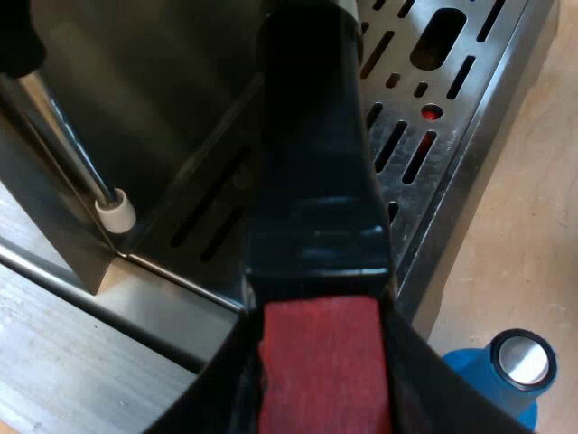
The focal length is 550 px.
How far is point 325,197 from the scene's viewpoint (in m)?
0.10

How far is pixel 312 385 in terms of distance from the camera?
0.278 feet

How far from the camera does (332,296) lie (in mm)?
93

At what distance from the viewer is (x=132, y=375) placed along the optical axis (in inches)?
8.57

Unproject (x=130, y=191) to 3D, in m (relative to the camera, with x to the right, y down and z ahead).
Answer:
(-0.069, -0.017, 0.229)

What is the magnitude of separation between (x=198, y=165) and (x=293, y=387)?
0.646 ft

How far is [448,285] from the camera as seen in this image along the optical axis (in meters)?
0.29

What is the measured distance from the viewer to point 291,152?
0.10 meters

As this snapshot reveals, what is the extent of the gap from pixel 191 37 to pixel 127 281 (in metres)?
0.11

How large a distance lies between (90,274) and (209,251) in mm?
50

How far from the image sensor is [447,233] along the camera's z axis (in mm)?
250

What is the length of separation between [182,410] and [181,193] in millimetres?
188

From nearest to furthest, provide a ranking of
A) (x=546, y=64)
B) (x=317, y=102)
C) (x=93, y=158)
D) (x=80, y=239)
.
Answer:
(x=317, y=102) → (x=93, y=158) → (x=80, y=239) → (x=546, y=64)

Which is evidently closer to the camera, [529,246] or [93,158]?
[93,158]

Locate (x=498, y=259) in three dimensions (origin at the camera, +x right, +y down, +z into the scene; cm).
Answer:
(11.2, 1.5, 30.3)

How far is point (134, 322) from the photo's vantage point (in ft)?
0.76

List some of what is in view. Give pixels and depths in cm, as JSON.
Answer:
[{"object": "slotted drip tray", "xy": [451, 89], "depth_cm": 29.4}, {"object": "handle", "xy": [312, 181], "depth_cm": 10.0}, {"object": "blue tamper", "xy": [516, 372], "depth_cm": 19.9}]

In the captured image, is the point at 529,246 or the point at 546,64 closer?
the point at 529,246
